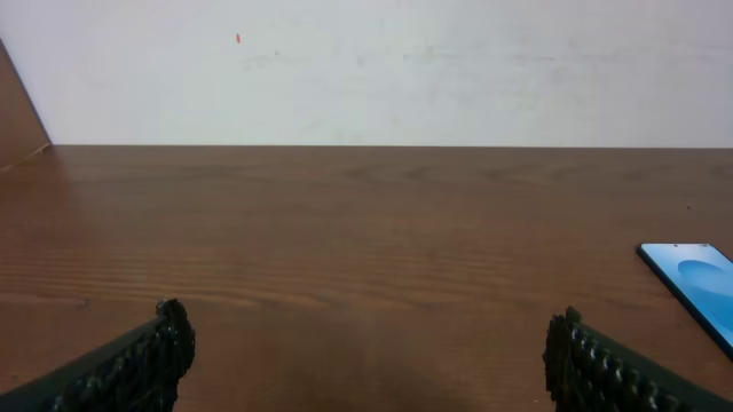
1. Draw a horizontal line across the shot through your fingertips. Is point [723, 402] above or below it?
Point [723, 402] appears below the fingertips in the shot.
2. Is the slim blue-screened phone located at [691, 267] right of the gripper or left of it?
Going by the photo, right.
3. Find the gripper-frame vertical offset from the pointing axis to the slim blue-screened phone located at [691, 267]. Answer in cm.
Move the gripper 13.3 centimeters down.
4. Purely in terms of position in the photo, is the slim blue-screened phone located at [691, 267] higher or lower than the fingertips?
The slim blue-screened phone located at [691, 267] is higher in the photo.
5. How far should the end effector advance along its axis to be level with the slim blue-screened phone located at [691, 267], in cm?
21.8 centimeters ahead.
